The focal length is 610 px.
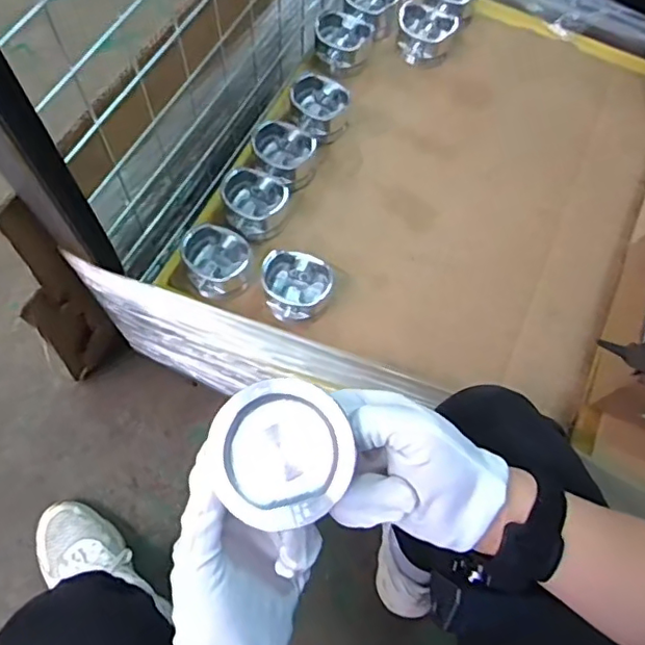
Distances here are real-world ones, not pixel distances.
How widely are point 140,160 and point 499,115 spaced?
1.603 ft

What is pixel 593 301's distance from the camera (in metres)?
0.696

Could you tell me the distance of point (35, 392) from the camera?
909 millimetres

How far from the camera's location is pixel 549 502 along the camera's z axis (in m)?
0.353

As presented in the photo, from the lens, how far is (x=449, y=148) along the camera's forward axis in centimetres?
76.7

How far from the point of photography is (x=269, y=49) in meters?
0.731

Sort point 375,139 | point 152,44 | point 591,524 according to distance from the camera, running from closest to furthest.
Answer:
point 591,524, point 152,44, point 375,139

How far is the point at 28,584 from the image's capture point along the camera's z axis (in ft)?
2.627

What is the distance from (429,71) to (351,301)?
1.270ft

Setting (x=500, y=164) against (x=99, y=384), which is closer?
(x=500, y=164)

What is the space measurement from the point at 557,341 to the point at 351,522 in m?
0.414

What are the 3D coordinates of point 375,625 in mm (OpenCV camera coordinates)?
(69, 397, 793)

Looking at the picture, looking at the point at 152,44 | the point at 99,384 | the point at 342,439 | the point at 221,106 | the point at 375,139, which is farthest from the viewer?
the point at 99,384

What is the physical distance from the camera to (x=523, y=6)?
868mm

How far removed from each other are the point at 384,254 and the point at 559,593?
0.423 meters

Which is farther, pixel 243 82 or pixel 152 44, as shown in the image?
pixel 243 82

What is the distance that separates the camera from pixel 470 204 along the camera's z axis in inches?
28.98

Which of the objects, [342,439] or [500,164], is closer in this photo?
[342,439]

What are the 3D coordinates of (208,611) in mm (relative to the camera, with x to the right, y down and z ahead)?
(-59, 150, 315)

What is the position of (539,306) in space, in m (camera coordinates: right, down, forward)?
(0.247, -0.018, 0.690)

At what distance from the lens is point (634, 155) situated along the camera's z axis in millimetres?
777

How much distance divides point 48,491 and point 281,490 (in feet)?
2.194

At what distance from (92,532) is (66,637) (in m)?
0.411
